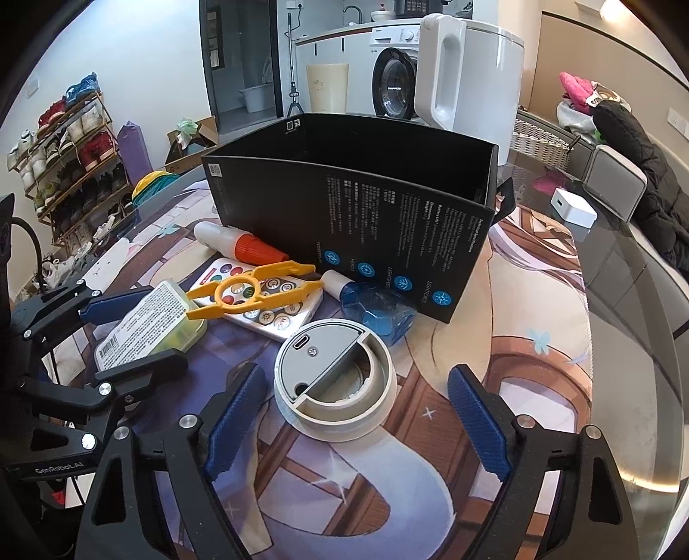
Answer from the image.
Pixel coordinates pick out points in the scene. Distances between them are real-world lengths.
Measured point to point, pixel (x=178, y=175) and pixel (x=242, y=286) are 767 mm apart.
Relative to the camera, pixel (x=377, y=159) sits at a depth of 205 mm.
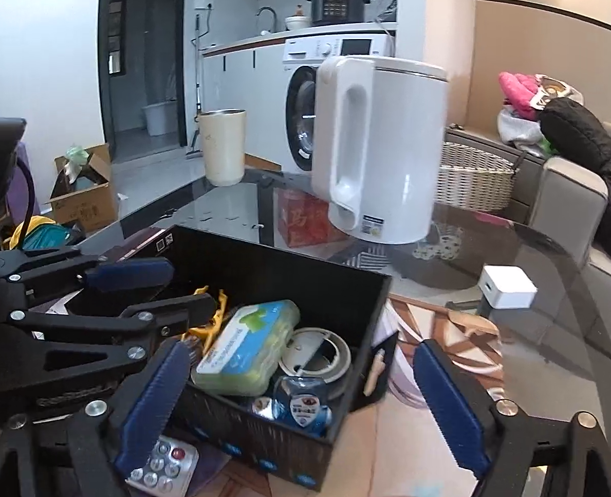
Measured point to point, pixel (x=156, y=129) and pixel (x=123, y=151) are 783 mm apart.
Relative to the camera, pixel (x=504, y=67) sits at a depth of 1081 mm.
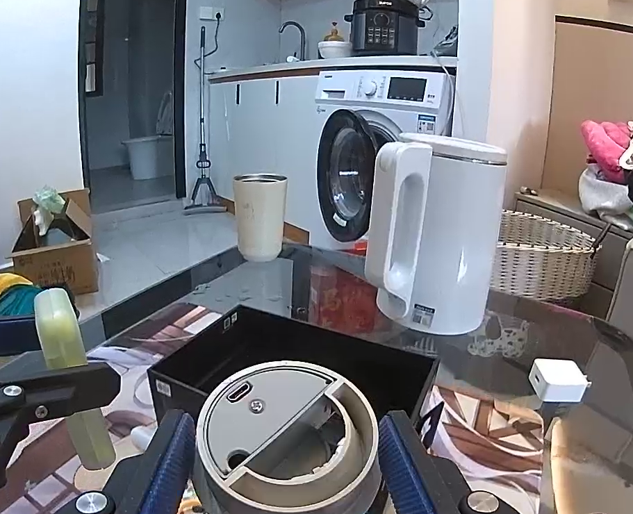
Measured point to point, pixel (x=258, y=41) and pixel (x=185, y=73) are 555 mm apart.
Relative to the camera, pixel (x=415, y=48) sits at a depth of 1536 mm.
